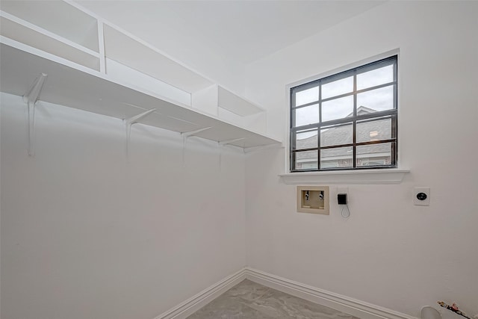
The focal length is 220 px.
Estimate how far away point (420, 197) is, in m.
1.65
